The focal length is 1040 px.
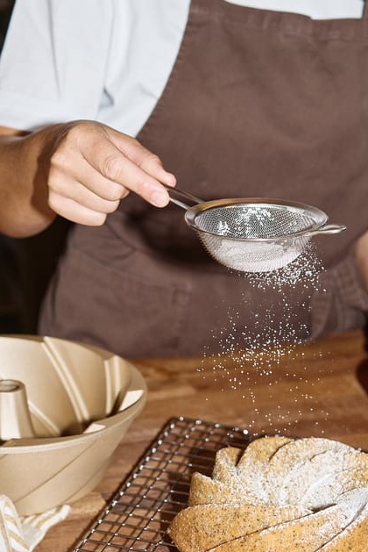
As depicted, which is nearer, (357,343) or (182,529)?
(182,529)

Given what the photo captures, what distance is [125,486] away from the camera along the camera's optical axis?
3.48 feet

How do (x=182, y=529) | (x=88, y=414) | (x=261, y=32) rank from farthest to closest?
(x=261, y=32), (x=88, y=414), (x=182, y=529)

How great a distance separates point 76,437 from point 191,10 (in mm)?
692

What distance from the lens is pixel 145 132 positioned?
4.82ft

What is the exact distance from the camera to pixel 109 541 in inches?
37.1

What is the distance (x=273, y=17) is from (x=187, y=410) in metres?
0.56

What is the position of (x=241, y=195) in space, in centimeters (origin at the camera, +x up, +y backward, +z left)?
(12, -152, -8)

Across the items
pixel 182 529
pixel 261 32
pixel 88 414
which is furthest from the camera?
pixel 261 32

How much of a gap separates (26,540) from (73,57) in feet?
2.23

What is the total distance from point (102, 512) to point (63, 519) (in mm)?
68

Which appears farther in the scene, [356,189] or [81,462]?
[356,189]

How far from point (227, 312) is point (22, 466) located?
62 cm

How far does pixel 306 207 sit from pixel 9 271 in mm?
2089

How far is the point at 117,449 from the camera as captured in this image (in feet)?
3.95

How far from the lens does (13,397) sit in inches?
43.2

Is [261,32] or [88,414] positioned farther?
[261,32]

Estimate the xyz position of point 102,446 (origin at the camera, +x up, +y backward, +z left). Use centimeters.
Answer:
(-17, -103, 8)

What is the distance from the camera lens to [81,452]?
1.01 m

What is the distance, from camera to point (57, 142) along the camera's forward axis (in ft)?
3.61

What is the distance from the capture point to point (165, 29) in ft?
4.73

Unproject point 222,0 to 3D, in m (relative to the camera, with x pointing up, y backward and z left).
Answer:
(0.37, -1.46, -0.05)

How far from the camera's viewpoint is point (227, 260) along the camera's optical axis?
3.68ft
